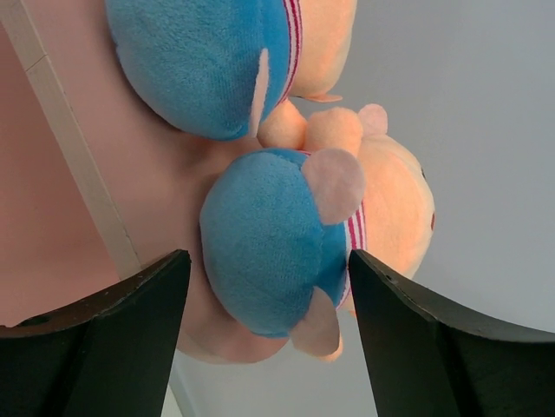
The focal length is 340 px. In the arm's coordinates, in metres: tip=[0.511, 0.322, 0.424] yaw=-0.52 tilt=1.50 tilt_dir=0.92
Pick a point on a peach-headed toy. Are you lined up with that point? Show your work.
Peach-headed toy: pixel (286, 215)
Going straight down, the gripper lands at: (268, 257)
Error right in the image ≈ -0.012 m, ignoring height (the point only appears right of the landing spot because of the viewpoint)
Error up in the image ≈ 0.011 m
Image right, in the arm's axes = (cos(yaw), sin(yaw)) = (cos(-0.52), sin(-0.52)) = (0.868, -0.497)
Image up, in the arm's axes = (-sin(yaw), cos(yaw)) = (0.497, 0.868)
Move = error right × image right + error up × image up = -0.012 × (0.868, -0.497) + 0.011 × (0.497, 0.868) = (-0.005, 0.016) m
Goal = tip + move = (0.511, 0.322) + (-0.005, 0.016) = (0.506, 0.338) m
Distance to move = √((-0.005)² + 0.016²) = 0.017 m
Lined up (within 0.02 m)? 0.017 < 0.02, so yes
